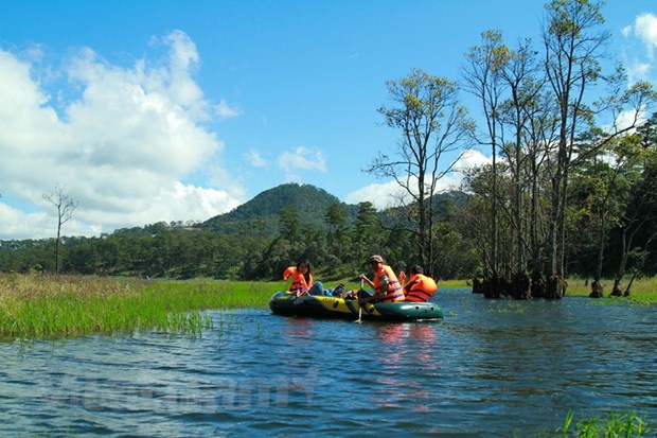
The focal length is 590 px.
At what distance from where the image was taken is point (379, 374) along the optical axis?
8.19 m

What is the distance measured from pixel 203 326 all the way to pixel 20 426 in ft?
28.4

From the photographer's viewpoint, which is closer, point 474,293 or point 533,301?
point 533,301

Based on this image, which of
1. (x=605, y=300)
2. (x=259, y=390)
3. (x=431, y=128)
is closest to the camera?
(x=259, y=390)

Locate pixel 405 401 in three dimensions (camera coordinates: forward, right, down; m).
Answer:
(6.56, 0.85, 2.02)

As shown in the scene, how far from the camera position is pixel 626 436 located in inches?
186

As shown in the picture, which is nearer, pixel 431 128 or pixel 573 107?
pixel 573 107

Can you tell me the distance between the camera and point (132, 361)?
8938 millimetres

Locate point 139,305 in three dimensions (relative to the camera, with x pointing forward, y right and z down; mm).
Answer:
(15227, -4869, 2237)

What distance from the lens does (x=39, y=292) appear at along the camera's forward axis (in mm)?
15680

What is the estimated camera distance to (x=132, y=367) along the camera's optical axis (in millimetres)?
8445

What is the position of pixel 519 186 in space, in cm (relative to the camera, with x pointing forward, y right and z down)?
(3167, 1024, -176)

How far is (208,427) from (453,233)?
54.3 metres

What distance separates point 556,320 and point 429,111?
2160cm

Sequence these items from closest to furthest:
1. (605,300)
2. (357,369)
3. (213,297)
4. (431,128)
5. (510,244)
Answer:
1. (357,369)
2. (213,297)
3. (605,300)
4. (431,128)
5. (510,244)

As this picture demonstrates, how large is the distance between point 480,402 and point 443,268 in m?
66.7

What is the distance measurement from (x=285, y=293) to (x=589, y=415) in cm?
1401

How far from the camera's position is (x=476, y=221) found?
43.7 meters

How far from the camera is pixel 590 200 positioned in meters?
35.9

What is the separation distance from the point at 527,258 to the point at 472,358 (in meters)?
31.9

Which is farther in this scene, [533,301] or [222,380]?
[533,301]

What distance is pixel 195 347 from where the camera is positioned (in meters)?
10.6

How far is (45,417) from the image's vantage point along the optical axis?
571 cm
